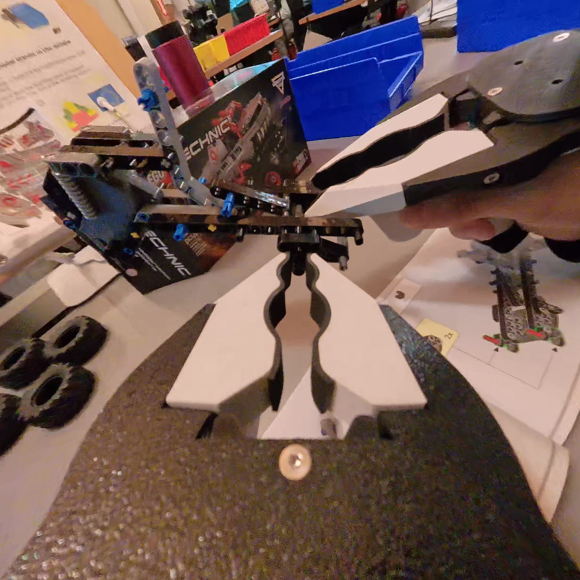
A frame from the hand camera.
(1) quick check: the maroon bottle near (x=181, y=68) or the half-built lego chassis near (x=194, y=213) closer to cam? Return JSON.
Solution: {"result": "half-built lego chassis"}
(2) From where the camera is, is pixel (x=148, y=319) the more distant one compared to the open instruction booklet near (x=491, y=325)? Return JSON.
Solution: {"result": true}
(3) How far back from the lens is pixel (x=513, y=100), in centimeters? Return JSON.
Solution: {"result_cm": 11.4}
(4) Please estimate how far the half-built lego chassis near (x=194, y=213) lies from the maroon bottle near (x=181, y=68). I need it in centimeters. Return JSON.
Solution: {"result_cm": 42.3}
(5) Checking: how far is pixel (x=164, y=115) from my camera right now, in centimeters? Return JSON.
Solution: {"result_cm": 11.7}
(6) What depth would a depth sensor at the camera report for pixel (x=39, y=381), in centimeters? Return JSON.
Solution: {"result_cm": 26.4}
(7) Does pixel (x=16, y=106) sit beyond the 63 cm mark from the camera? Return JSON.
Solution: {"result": false}
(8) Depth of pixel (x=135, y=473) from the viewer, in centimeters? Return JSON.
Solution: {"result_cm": 5.3}
